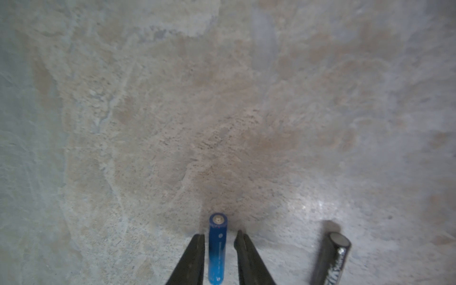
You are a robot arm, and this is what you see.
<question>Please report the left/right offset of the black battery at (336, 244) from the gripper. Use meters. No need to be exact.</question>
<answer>0.06 meters to the right</answer>
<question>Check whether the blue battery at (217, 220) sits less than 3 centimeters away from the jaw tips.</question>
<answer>yes</answer>
